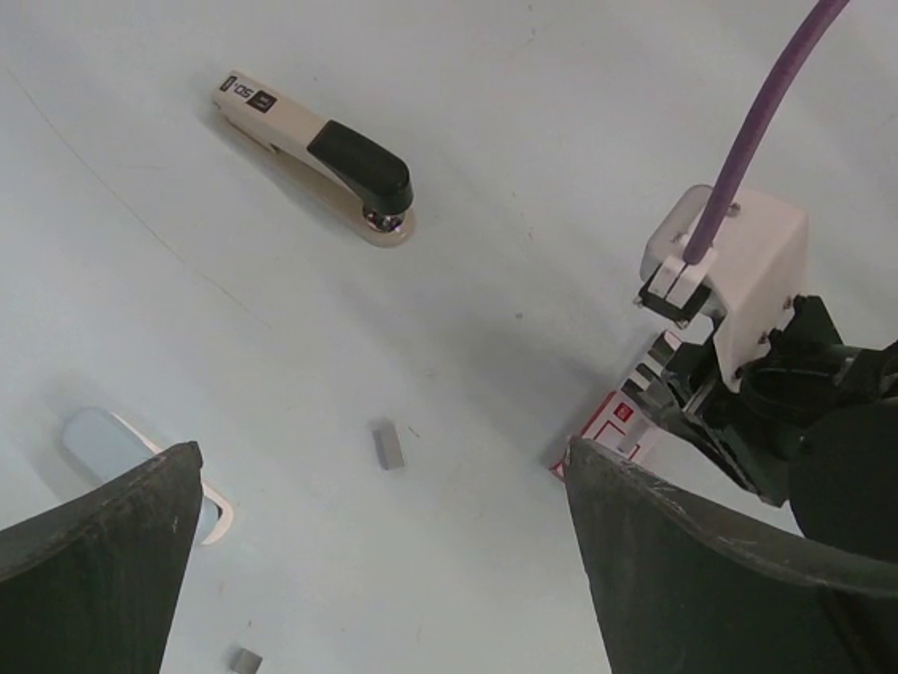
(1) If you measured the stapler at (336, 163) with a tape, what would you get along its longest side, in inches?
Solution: 6.0 inches
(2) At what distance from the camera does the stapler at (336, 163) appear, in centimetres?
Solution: 37.0 centimetres
